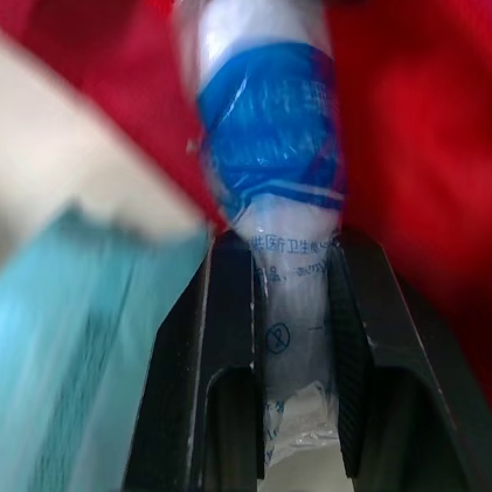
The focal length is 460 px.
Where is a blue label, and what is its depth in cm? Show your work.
Position in the image: (268, 106)
Endpoints: (206, 135), (333, 123)
Apparent size = sqrt((333 - 206)**2 + (135 - 123)**2) = 128 px
Real size ~ 2.4 cm
Depth = focal length * real size / apparent size = 460 * 2.4 / 128 = 8.6 cm
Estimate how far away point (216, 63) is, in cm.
8.9
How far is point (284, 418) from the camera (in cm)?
7.4
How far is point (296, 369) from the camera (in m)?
0.072
